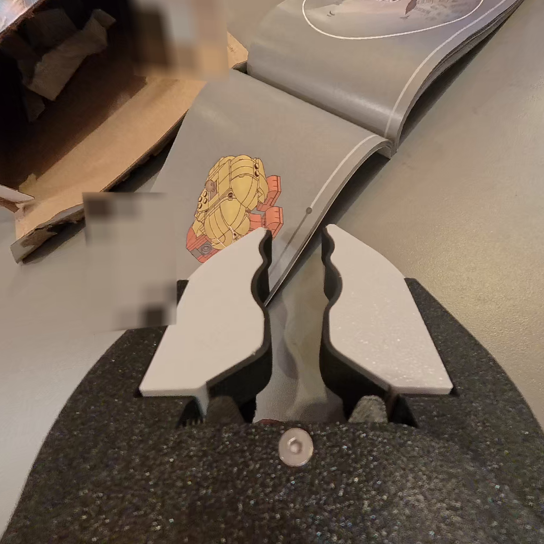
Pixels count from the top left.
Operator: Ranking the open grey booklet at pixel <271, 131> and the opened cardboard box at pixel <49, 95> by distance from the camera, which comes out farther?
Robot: opened cardboard box
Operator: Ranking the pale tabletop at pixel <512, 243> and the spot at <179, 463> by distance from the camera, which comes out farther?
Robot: pale tabletop at pixel <512, 243>
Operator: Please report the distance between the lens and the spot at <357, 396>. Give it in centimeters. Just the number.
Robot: 7.2
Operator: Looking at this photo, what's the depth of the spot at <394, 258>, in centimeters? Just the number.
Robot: 13.8
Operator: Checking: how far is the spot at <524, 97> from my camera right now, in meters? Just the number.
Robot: 0.127
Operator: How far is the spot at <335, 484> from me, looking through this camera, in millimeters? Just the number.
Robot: 47
